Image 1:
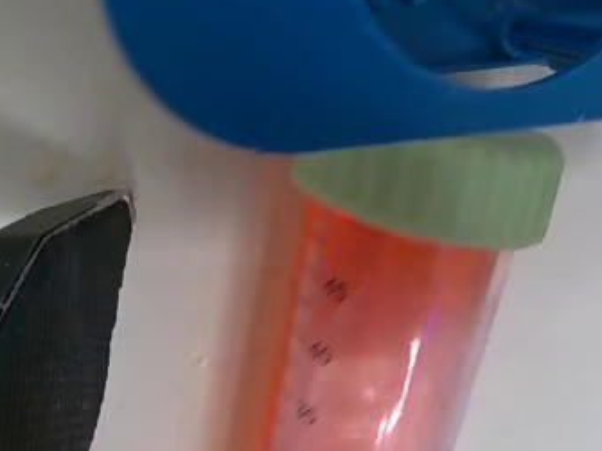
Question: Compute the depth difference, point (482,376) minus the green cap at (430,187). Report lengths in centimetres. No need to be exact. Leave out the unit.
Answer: 3

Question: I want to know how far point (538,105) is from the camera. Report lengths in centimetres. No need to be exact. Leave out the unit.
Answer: 7

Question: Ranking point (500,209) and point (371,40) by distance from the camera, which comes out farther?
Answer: point (500,209)

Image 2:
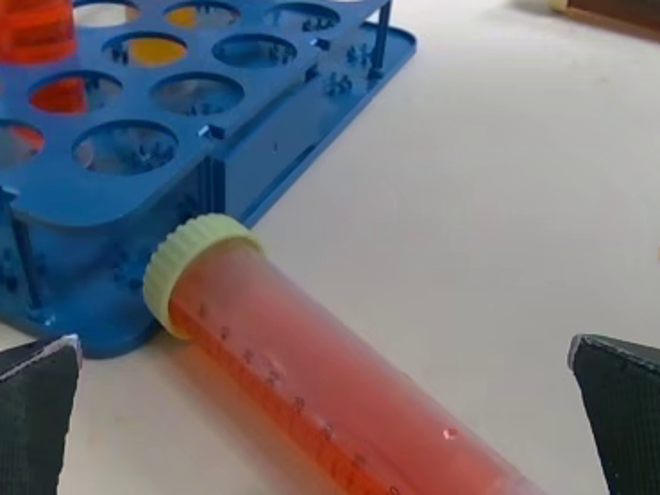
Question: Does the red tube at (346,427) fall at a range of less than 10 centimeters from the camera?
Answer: no

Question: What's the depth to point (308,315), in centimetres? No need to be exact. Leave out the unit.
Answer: 17

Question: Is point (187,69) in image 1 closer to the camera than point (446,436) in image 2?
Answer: yes

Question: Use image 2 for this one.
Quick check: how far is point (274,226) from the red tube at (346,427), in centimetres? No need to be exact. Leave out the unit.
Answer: 10

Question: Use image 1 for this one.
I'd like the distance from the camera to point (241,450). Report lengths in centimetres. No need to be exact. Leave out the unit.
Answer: 13

